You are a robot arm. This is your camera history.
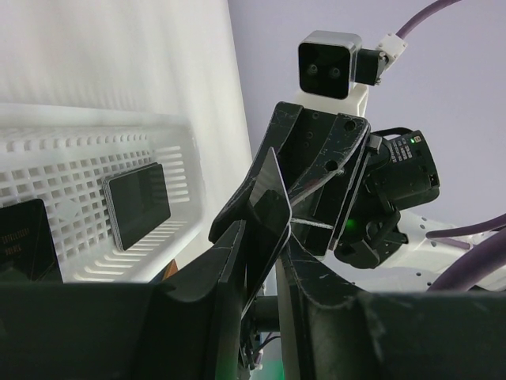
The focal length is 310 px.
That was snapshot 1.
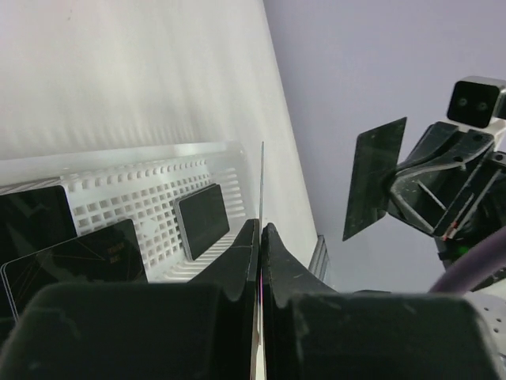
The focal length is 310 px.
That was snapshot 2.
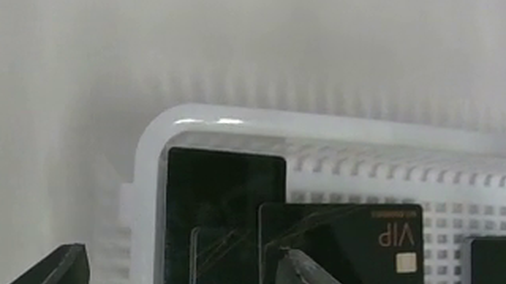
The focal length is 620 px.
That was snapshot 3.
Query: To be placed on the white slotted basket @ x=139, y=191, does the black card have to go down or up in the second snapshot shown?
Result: up
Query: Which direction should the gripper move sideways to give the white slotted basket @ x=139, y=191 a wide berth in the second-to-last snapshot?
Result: right
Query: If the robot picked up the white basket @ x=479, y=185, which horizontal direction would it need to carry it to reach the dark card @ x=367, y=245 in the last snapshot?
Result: left
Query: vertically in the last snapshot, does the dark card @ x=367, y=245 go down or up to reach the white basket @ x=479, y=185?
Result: up
